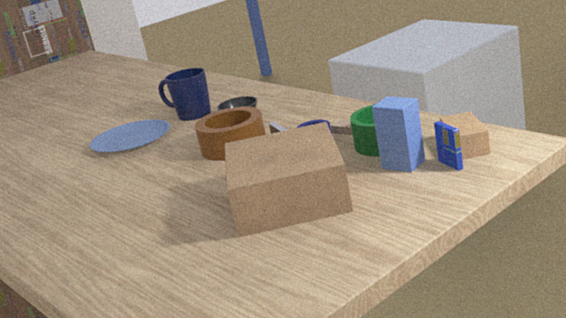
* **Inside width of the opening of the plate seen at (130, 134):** 0.132 m
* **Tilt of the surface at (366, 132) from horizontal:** 90°
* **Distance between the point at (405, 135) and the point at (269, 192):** 0.203 m
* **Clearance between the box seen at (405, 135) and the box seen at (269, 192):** 0.060 m
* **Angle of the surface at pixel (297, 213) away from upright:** 0°
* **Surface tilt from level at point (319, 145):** 0°
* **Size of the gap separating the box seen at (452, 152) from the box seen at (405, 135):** 0.020 m
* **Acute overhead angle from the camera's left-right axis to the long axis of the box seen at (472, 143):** 86°
